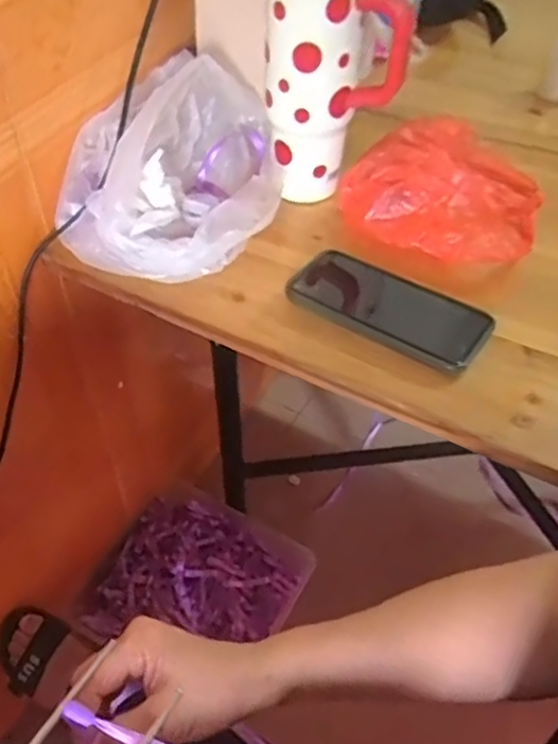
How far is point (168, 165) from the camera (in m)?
0.593
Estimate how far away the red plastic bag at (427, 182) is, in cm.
63.2
